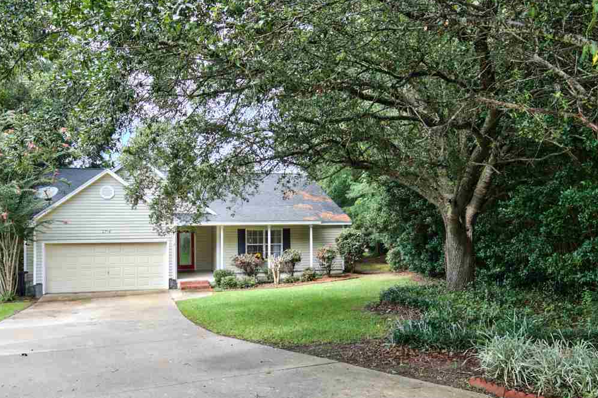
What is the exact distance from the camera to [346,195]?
27190 millimetres

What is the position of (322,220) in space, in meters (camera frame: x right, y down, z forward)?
(1.02, 0.93, 20.69)

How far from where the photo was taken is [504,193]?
36.2 feet

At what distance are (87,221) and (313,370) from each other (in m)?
13.5

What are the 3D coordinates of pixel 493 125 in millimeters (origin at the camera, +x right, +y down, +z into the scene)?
(3688, -1394, 9103)

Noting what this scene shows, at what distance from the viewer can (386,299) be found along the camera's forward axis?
11.3 meters

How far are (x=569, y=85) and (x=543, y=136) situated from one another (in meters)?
1.03

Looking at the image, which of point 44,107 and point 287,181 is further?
point 287,181

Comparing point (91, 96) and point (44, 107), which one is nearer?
point (91, 96)

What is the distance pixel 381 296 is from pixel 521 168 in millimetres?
4389

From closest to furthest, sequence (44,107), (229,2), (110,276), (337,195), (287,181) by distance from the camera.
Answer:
1. (229,2)
2. (44,107)
3. (287,181)
4. (110,276)
5. (337,195)

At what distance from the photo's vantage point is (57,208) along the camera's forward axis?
1701cm

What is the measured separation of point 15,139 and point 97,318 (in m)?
6.44

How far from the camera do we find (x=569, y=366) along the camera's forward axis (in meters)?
4.69

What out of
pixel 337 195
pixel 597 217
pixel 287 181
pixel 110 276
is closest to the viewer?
pixel 597 217

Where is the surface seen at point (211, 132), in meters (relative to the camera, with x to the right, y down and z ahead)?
(-1.58, -1.20, 8.87)

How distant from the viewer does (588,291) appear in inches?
341

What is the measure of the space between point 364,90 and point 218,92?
8.52 ft

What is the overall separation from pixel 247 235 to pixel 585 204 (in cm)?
1404

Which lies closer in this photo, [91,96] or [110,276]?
[91,96]

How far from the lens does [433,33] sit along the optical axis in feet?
19.1

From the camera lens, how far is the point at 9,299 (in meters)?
15.4

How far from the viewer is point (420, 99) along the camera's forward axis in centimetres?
847
